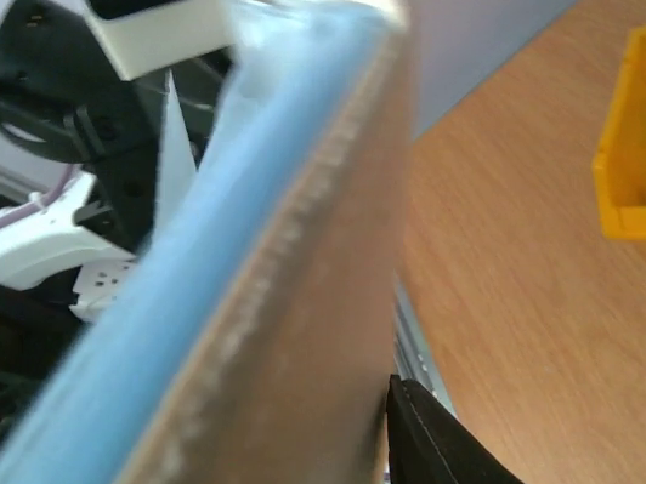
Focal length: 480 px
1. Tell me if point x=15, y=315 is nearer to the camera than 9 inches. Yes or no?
no
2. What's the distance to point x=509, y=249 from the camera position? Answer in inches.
19.7 inches
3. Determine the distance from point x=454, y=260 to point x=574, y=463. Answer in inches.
9.1 inches
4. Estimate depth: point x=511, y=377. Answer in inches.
17.4 inches
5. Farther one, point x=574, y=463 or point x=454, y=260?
point x=454, y=260
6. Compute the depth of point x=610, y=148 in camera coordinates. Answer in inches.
15.3 inches
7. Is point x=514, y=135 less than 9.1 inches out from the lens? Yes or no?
no
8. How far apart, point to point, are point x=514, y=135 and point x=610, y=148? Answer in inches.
6.9 inches
